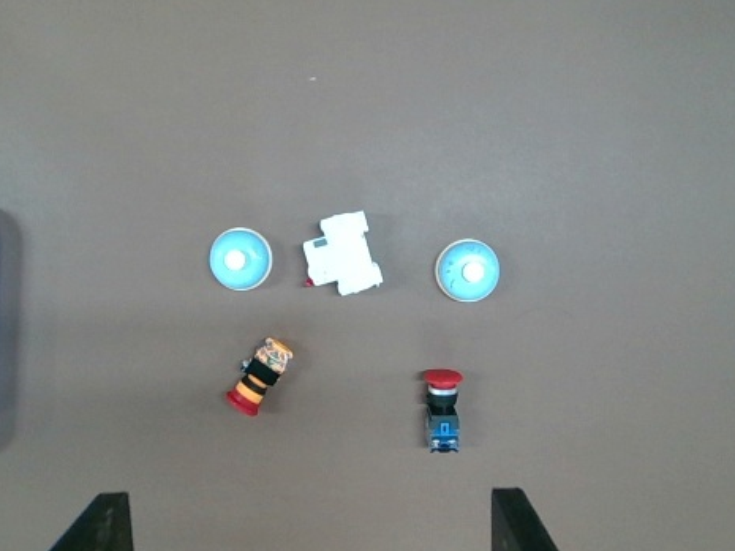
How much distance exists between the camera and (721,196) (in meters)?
0.636

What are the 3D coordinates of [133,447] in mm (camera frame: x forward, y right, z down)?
(641, -249, 183)

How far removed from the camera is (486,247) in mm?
616

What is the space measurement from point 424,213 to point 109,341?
0.355 meters

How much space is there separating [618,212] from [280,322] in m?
0.368

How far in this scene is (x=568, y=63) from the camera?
62.7cm

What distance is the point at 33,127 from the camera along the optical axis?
62.0 cm

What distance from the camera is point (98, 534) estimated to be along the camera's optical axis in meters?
0.128

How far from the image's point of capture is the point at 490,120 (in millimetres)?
629

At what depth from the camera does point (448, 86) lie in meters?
0.626

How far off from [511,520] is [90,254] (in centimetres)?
59.5

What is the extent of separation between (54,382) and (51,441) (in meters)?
0.064

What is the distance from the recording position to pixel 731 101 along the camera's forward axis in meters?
0.631

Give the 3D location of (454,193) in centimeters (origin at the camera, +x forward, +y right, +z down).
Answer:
(63.2, 8.9, -8.4)

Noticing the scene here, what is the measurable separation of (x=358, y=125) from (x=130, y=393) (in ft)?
1.209

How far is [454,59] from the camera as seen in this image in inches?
24.58

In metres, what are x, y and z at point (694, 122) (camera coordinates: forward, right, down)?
(0.632, 0.335, -0.157)

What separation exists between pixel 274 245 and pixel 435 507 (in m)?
0.326
